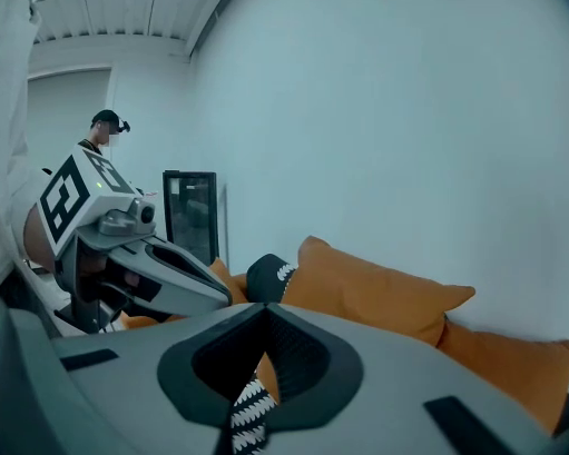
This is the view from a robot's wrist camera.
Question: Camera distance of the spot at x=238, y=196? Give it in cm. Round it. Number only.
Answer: 97

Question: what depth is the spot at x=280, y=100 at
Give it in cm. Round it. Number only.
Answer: 60

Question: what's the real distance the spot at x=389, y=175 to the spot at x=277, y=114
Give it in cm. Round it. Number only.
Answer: 52

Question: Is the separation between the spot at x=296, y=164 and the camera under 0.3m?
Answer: No.

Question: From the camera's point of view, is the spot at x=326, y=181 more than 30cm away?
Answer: Yes.

